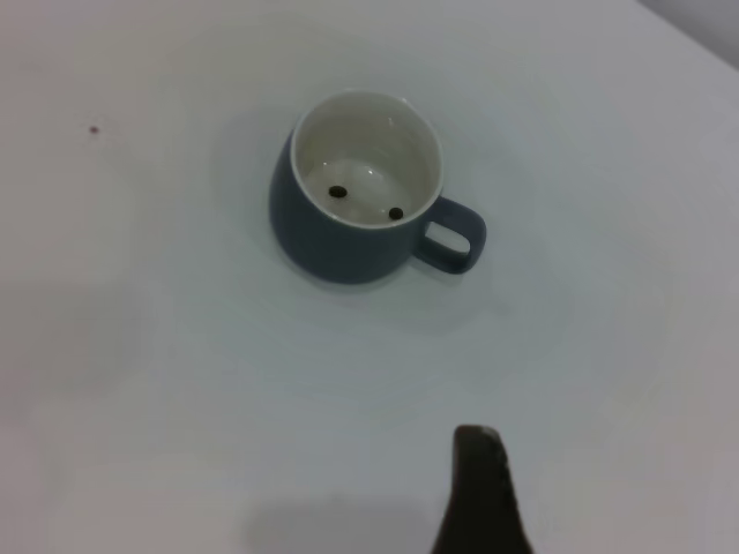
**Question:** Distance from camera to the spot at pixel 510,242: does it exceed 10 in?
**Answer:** Yes

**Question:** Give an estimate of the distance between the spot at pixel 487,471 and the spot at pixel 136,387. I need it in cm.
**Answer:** Approximately 30.4 cm

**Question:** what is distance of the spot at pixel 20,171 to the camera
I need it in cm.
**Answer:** Approximately 39.9 cm

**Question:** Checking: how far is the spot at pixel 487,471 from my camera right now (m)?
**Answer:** Approximately 0.106 m

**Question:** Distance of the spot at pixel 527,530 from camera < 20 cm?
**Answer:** No

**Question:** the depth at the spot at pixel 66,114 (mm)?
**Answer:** Approximately 414 mm

